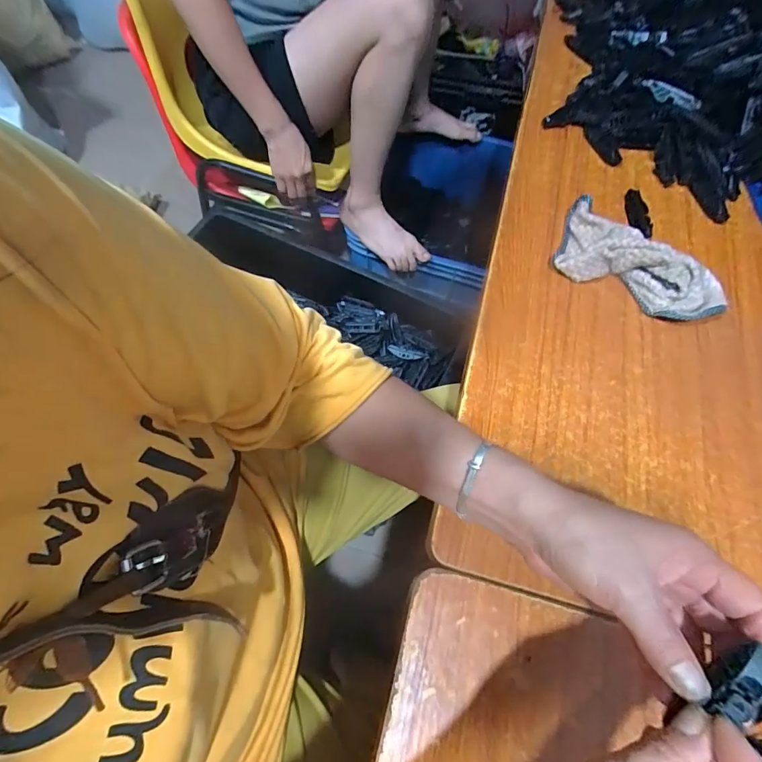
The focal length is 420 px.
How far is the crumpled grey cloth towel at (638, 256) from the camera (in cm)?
46.1
